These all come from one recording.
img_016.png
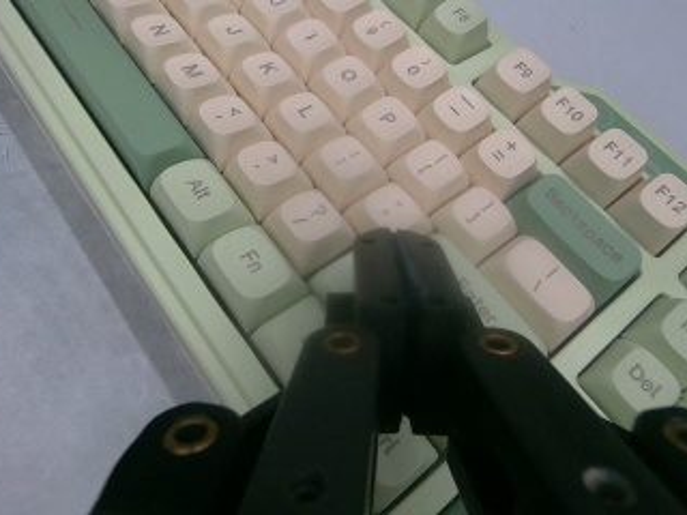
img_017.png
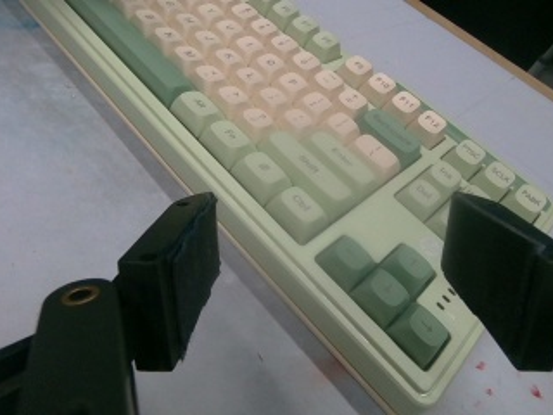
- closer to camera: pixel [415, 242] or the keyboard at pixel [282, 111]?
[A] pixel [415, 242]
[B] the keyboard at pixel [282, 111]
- A
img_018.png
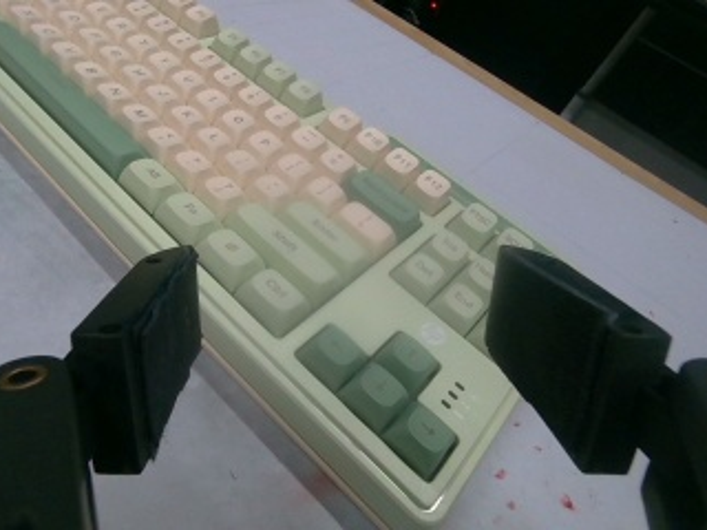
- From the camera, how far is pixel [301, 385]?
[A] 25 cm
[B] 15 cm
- B
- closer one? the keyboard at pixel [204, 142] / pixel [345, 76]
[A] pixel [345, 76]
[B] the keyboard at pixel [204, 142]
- B
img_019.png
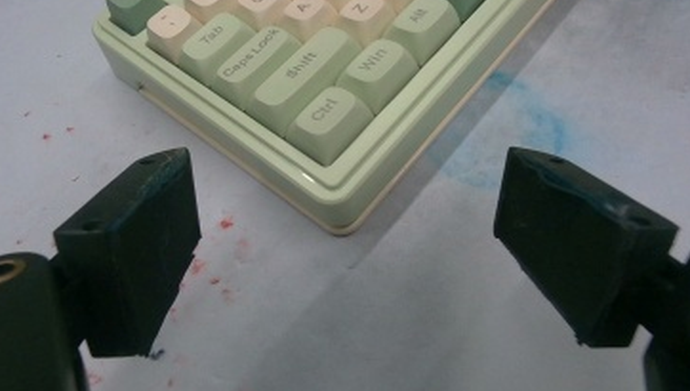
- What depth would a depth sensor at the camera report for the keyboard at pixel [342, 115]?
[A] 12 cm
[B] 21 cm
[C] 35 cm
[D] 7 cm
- A
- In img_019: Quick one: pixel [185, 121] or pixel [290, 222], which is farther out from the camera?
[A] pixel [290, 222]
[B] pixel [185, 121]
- B
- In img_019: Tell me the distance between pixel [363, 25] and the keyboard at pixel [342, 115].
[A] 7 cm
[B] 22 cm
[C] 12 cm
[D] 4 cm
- D
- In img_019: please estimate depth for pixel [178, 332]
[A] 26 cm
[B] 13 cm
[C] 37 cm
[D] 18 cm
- B
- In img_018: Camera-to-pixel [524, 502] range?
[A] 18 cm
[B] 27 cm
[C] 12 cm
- A
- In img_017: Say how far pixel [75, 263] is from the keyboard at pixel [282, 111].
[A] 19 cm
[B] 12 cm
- B
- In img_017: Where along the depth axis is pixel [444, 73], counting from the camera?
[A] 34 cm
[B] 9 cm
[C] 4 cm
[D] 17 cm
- A
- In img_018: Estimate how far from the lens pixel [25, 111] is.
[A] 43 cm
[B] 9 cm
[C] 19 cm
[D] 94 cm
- C
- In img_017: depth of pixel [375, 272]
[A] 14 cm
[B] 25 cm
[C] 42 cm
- A
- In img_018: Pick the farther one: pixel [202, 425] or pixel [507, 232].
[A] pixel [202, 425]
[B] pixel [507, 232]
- B
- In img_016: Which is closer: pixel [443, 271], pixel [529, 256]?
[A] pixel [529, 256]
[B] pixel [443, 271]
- B
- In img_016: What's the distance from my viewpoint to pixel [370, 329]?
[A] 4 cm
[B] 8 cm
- B
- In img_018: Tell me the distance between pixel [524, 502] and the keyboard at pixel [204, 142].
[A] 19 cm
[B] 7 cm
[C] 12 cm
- A
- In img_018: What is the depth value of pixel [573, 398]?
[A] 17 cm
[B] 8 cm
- B
